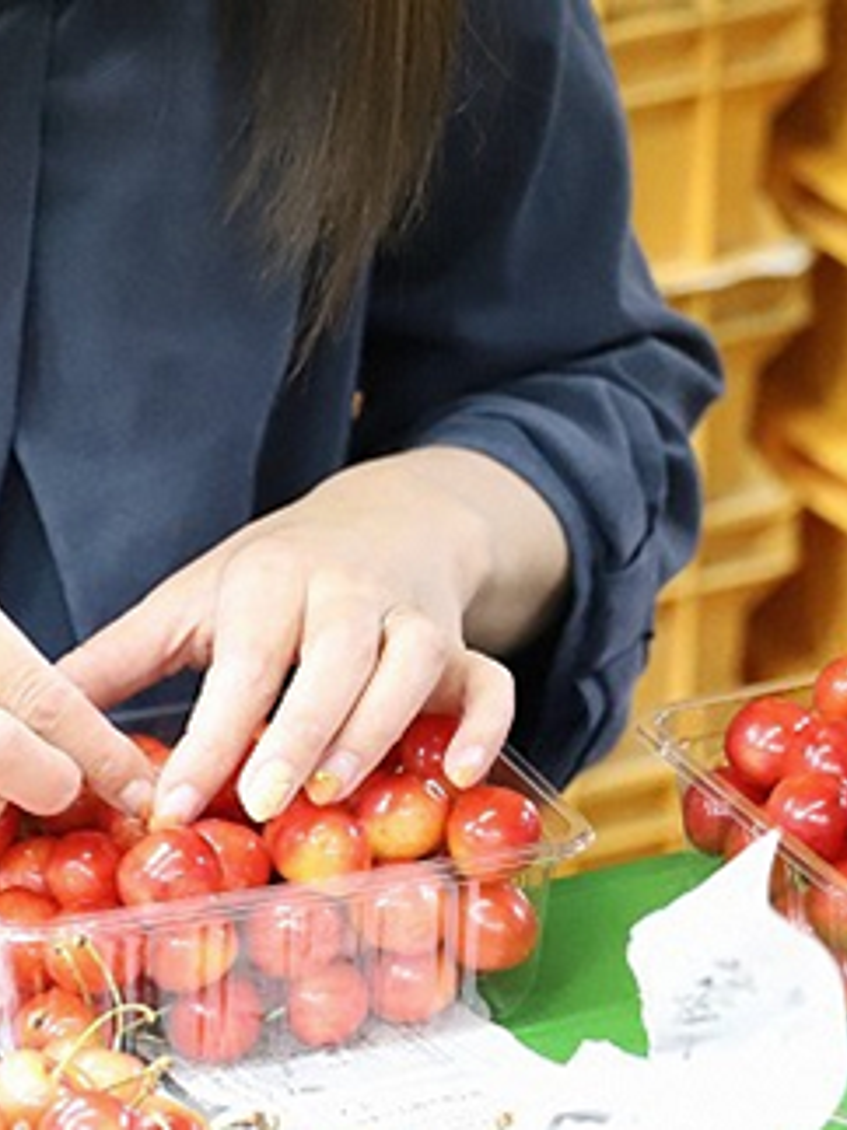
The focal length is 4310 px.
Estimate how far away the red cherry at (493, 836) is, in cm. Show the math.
Endpoints: (445, 830), (542, 830)
Real size: about 2.4 cm
Apparent size = 542 - 445 = 97 px
Depth = focal length * real size / apparent size = 4310 * 2.4 / 97 = 106.6 cm
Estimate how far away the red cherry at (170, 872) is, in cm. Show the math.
Endpoints: (116, 872), (224, 872)
Real size: about 2.6 cm
Apparent size = 224 - 116 = 108 px
Depth = focal length * real size / apparent size = 4310 * 2.6 / 108 = 103.8 cm
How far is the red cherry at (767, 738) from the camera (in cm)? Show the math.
Endpoints: (784, 696), (743, 781)
Real size: about 2.5 cm
Apparent size = sqrt((784 - 743)^2 + (781 - 696)^2) = 94 px
Depth = focal length * real size / apparent size = 4310 * 2.5 / 94 = 114.6 cm
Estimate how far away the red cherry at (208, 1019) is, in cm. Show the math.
Endpoints: (164, 1021), (262, 1020)
Real size: about 2.4 cm
Apparent size = sqrt((262 - 164)^2 + (1021 - 1020)^2) = 98 px
Depth = focal length * real size / apparent size = 4310 * 2.4 / 98 = 105.6 cm
